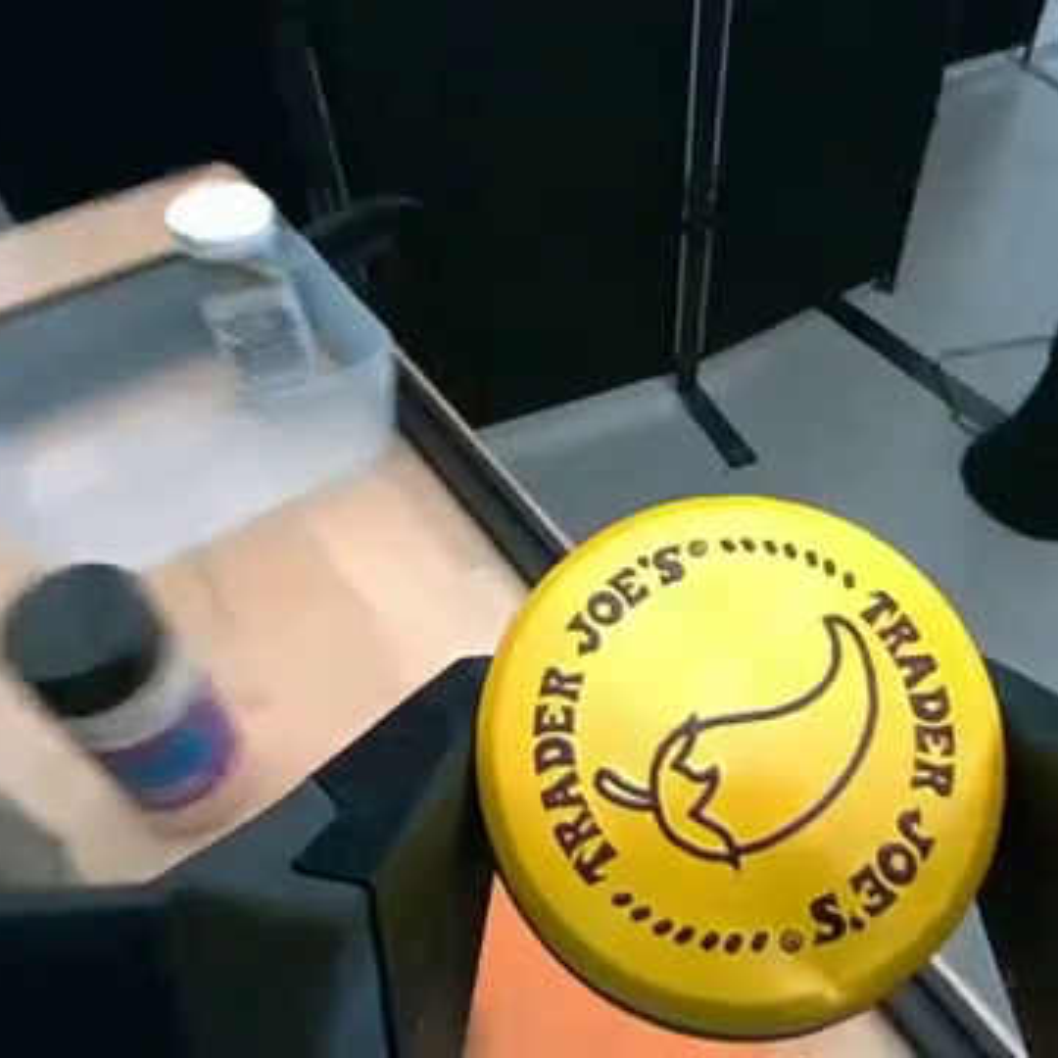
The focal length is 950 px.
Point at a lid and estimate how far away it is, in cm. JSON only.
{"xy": [742, 718], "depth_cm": 8.0}
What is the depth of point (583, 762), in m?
0.08
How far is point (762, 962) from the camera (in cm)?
7.4
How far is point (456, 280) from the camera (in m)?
1.39
